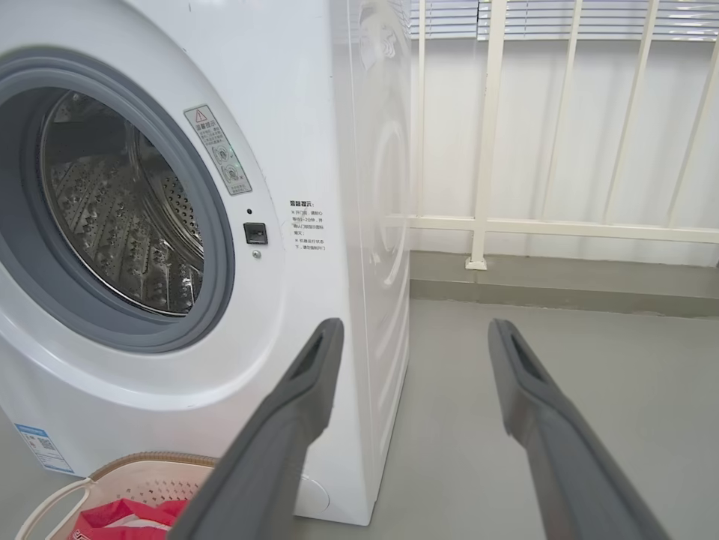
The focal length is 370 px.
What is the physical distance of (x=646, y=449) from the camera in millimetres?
639

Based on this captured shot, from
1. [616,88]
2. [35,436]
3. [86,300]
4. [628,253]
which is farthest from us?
[628,253]

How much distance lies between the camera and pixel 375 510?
0.591 metres

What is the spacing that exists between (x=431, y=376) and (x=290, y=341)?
1.882 ft

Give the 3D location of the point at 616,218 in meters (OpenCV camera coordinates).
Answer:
(0.932, -0.191, 1.241)

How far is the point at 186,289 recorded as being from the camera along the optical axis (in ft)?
2.715

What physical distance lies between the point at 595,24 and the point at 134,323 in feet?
4.527

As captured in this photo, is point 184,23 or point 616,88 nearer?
point 184,23

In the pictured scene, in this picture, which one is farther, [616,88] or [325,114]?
[616,88]

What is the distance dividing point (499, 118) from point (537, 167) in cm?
21.8

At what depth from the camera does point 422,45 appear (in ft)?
3.884

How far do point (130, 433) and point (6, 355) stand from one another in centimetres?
21.0

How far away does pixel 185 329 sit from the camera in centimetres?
48.1

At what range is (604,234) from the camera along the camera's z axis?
118.1cm

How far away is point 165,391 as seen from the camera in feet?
1.779

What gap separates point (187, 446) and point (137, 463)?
0.085 meters

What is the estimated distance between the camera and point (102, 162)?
0.776 m

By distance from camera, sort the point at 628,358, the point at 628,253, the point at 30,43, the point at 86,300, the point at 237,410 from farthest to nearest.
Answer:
the point at 628,253 > the point at 628,358 > the point at 86,300 > the point at 237,410 > the point at 30,43

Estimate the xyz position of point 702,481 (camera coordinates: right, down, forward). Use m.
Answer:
(0.633, 0.390, 0.559)

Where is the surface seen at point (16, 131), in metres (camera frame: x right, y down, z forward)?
(-0.413, -0.166, 0.486)

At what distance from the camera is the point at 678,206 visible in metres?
1.058

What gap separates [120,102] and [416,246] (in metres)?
1.205
